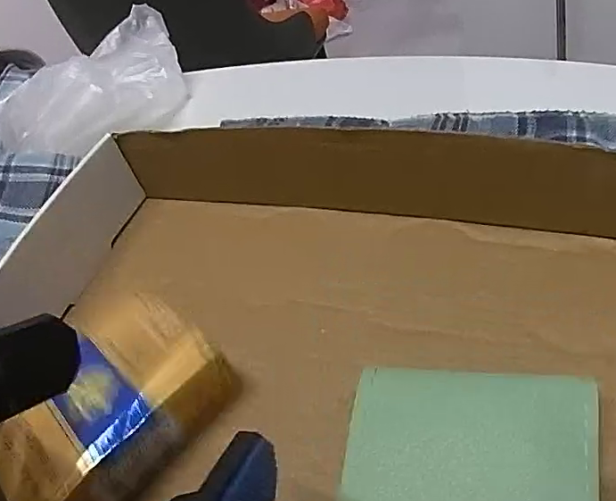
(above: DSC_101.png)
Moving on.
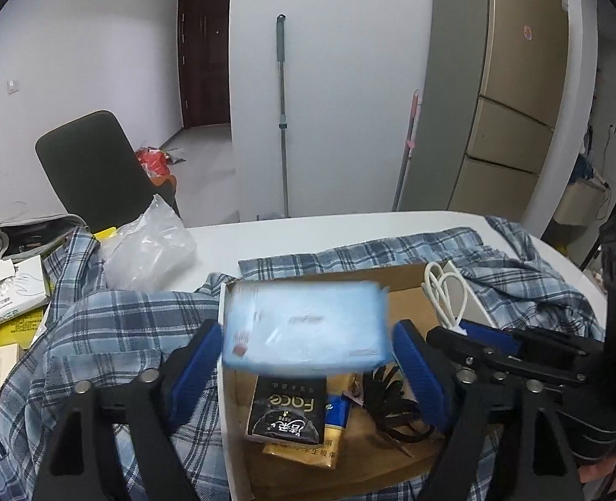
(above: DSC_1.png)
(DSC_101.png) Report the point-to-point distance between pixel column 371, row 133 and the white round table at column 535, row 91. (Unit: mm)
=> approximately 140 millimeters
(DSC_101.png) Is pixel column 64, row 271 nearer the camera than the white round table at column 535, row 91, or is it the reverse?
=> pixel column 64, row 271
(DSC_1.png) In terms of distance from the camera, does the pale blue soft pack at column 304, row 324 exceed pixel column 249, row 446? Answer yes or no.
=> no
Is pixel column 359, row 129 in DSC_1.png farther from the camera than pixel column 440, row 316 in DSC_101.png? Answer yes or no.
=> yes
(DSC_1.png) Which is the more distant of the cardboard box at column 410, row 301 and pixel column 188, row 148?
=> pixel column 188, row 148
